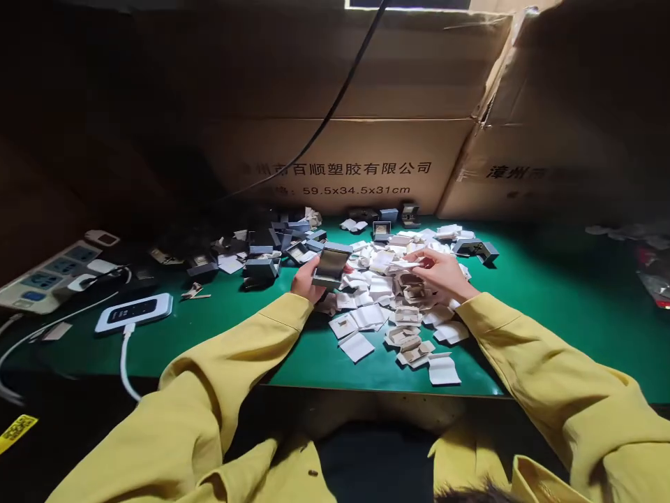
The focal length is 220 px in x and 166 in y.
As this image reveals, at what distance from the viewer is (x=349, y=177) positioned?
1.815 feet

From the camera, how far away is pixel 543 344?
0.252 m

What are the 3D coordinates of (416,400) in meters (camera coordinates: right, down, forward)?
(0.138, 0.335, 0.367)

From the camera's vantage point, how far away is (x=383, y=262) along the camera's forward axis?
1.397 feet

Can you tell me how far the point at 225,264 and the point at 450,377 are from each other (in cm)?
49.8

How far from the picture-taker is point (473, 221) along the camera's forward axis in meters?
0.638

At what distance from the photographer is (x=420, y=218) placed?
0.636 meters

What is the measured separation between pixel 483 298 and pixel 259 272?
38.7cm

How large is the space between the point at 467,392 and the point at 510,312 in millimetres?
158

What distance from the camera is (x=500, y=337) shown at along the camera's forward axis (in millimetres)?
282

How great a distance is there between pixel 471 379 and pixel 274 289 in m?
0.379

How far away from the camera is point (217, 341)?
30.9 centimetres

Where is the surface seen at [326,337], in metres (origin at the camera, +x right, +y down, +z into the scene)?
(-0.013, 0.185, 0.364)

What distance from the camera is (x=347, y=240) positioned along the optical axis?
600mm

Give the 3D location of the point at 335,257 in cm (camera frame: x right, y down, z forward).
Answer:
(0.2, 1.4, 36.2)

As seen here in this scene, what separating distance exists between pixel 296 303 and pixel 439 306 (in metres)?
0.243

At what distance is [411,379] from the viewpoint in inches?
11.90

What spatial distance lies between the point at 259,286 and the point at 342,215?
0.358 meters

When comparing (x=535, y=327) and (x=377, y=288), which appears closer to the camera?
(x=535, y=327)
